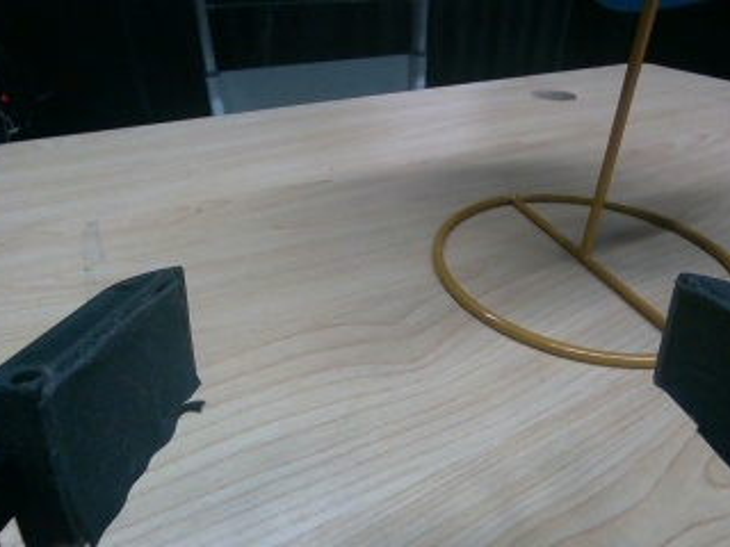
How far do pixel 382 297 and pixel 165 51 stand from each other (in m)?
1.516

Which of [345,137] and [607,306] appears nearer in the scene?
[607,306]

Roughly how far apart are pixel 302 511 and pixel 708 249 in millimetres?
256

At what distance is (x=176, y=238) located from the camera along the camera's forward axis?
0.959 ft

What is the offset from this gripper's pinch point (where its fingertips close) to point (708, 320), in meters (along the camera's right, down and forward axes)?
(0.042, 0.000, -0.036)

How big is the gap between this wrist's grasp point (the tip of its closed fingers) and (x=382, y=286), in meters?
0.136

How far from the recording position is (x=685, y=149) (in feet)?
1.335

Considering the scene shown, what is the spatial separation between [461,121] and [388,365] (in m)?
0.335

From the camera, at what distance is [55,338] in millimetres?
66

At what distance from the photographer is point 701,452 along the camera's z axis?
164 millimetres

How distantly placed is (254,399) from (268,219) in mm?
148

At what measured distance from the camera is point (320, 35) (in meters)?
1.849

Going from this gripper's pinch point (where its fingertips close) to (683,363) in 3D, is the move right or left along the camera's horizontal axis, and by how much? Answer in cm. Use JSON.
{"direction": "right", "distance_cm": 4.3}

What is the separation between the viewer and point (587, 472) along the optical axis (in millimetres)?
159

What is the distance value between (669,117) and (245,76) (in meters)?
1.455

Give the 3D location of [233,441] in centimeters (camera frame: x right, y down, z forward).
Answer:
(-4.6, 5.8, 17.3)

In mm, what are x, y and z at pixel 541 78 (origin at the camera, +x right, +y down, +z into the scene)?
(225, -248, 621)

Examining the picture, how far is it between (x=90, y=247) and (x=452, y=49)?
237.4cm

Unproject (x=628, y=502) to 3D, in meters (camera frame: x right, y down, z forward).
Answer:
(0.082, 0.071, 0.150)

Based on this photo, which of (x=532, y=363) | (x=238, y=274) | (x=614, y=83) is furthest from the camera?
(x=614, y=83)

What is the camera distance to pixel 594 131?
1.462 ft

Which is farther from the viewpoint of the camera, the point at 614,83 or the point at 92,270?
the point at 614,83

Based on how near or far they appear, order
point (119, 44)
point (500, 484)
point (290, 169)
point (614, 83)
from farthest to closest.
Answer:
point (119, 44) → point (614, 83) → point (290, 169) → point (500, 484)

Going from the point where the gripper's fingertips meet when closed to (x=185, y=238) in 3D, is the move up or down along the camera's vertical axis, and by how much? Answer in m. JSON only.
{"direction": "up", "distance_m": 0.028}

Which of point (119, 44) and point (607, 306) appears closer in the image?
point (607, 306)

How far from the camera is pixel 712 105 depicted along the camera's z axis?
1.684 ft

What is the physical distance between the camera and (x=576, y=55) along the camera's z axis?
1496mm
